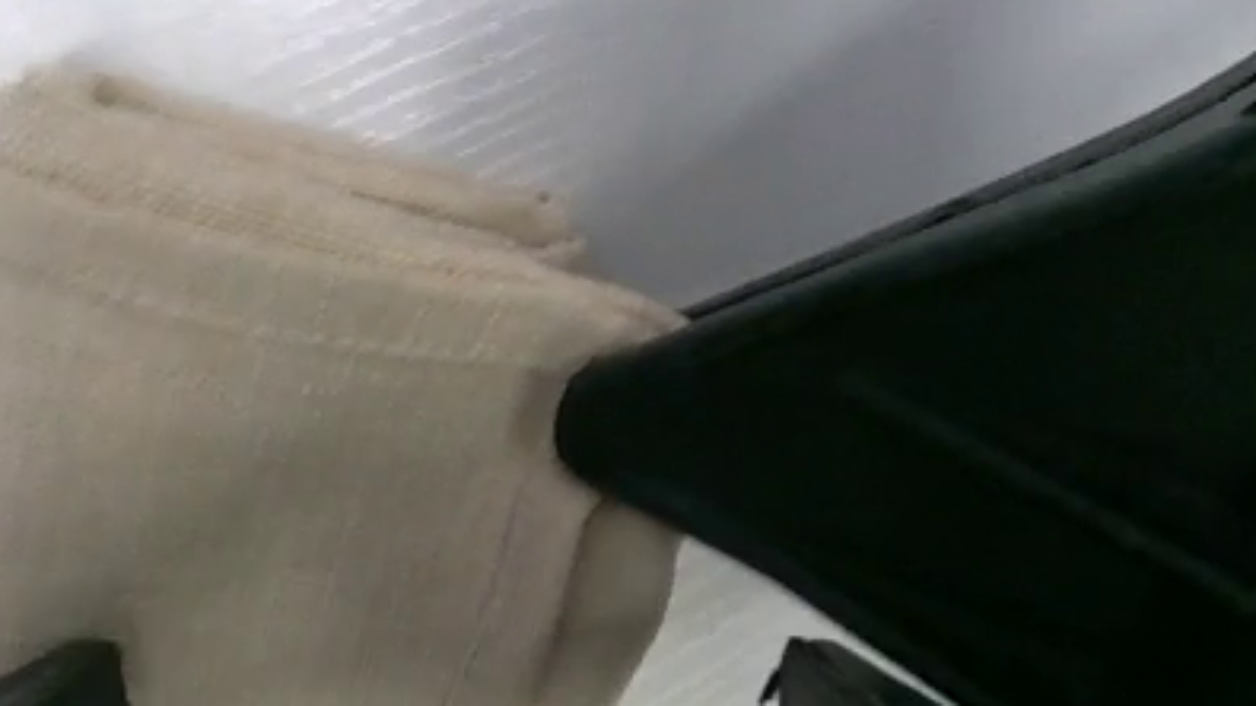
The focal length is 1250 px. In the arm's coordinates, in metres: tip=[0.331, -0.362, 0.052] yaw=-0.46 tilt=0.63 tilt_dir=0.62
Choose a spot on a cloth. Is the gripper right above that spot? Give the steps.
Cloth: pixel (268, 701)
Going straight down, the gripper lands at: (420, 621)
Offset right in the picture ~ -0.019 m
Offset up in the picture ~ -0.011 m
Picture right, in the arm's axes = (cos(yaw), sin(yaw)) = (cos(-0.46), sin(-0.46)) = (0.896, -0.444)
Picture up, in the arm's axes = (-sin(yaw), cos(yaw)) = (0.444, 0.896)
Move = offset right * picture right + offset up * picture up = -0.019 * (0.896, -0.444) + (-0.011) * (0.444, 0.896) = (-0.022, -0.001) m
Goal = tip + move = (0.331, -0.362) + (-0.022, -0.001) = (0.309, -0.363) m
Length of the move = sqrt((-0.022)**2 + (-0.001)**2) = 0.022 m
Lined up (within 0.02 m)? 0.022 >= 0.02, so no
